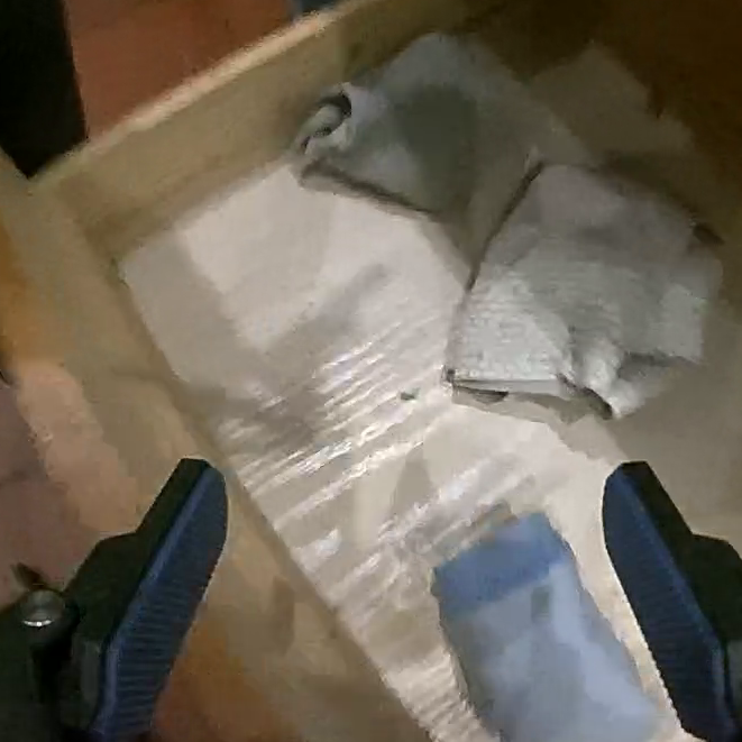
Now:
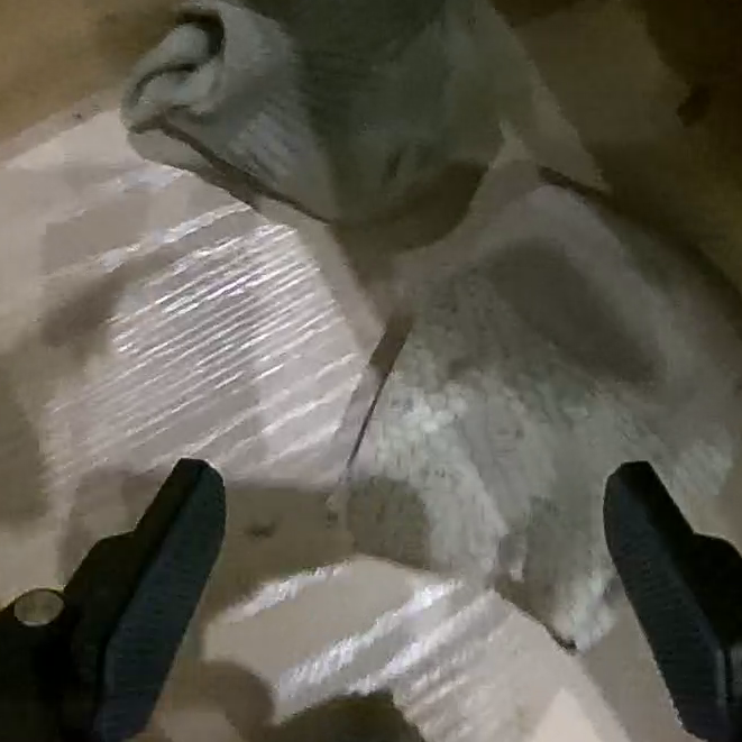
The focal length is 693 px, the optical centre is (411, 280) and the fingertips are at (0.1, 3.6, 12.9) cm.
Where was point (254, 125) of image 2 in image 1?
[375, 157]
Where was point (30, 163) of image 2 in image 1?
[237, 201]
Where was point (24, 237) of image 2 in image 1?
[241, 244]
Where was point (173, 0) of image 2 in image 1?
[317, 92]
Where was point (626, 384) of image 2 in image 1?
[623, 264]
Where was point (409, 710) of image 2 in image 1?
[522, 514]
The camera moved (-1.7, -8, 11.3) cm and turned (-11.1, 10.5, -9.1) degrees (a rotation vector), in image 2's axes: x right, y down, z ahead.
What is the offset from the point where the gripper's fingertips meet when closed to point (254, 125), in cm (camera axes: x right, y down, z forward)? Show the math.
In image 1: (375, 157)
Lens distortion: small
With the camera's turn undone = (375, 157) rotated by (11.1, -10.5, 9.1) degrees = (272, -8)
Shift in y = -8 − 125 = -133 px
Pixels from centre = -8 − 280 = -288 px
Depth = (focal length × move down − pixels from centre × move ahead) ÷ shift = (693 × (-8) − (-288) × 11.3) ÷ (-133) = (-5544 − (-3254.4)) ÷ (-133) = -2289.6 ÷ (-133) = 17.2 cm
Right of the camera ≈ -4.0 cm
Down from the camera ≈ -4.0 cm
From the fingertips = (right, down, depth) − fingertips = (-4.0, -4.0, 17.2) − (0.1, 3.6, 12.9) = (-4.1, -7.6, 4.3) cm
Between the fingers? no
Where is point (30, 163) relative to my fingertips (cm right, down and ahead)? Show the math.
In image 1: (237, 201)
Lens distortion: too large to triangulate
Depth ≈ 18.0 cm
Right of the camera ≈ -11.2 cm
Down from the camera ≈ -3.5 cm
From the fingertips = (right, down, depth) − fingertips = (-11.2, -3.5, 18.0) − (0.1, 3.6, 12.9) = (-11.3, -7.1, 5.1) cm
Between the fingers? no
